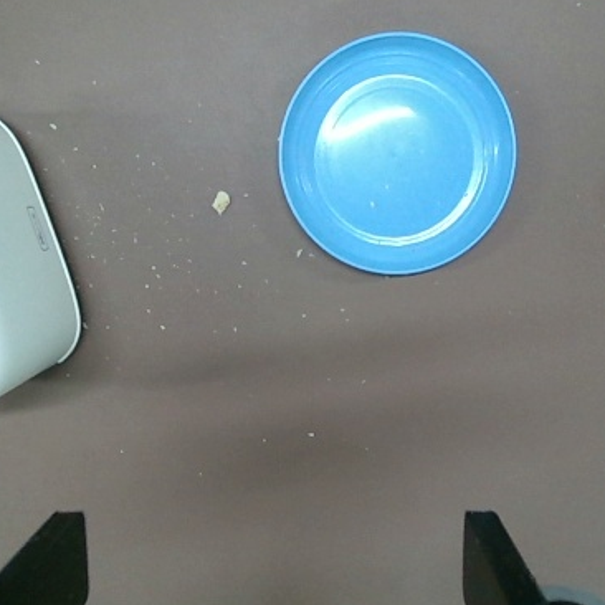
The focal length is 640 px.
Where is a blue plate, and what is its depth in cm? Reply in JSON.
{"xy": [399, 152], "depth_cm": 54.6}
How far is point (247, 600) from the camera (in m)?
0.612
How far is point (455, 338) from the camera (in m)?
0.577
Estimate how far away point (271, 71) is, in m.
0.544
